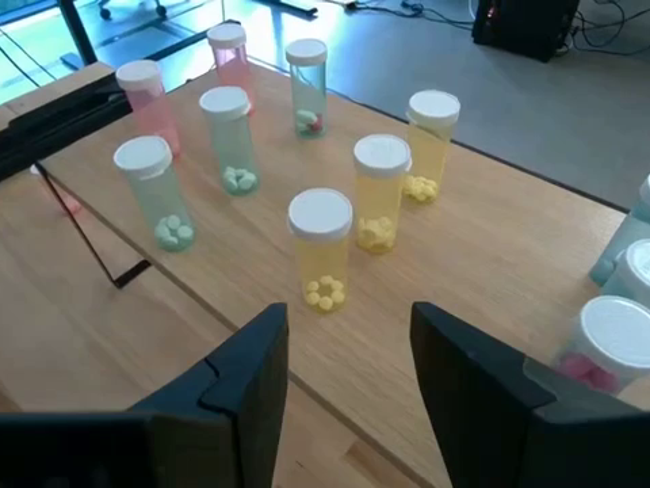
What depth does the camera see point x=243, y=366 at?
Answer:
The depth is 7cm.
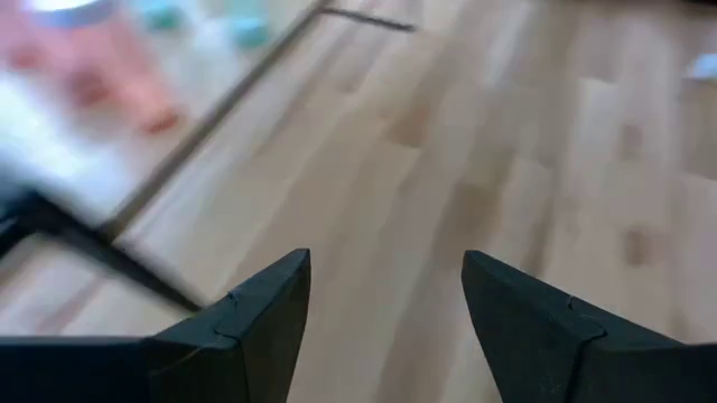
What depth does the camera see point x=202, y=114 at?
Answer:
The depth is 38cm.
